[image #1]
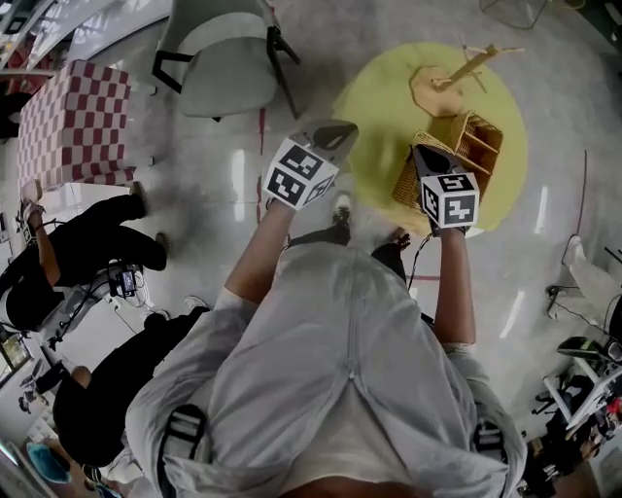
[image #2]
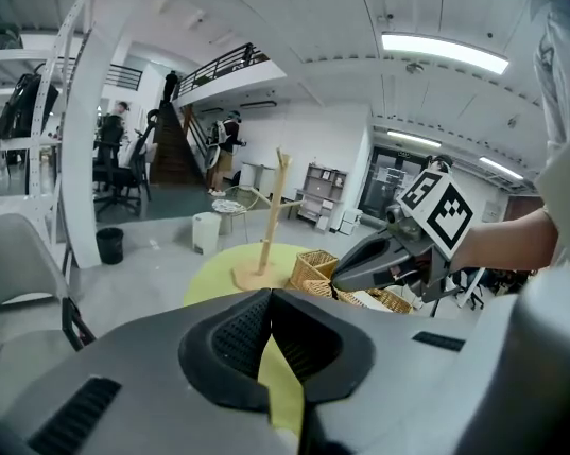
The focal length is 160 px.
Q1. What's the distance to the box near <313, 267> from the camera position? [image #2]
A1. 0.40m

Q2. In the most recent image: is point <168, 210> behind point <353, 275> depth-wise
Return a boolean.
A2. True

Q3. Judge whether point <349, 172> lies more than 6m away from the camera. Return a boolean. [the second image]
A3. False

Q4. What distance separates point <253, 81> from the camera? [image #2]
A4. 2.31m

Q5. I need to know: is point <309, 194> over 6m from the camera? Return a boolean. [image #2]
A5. False

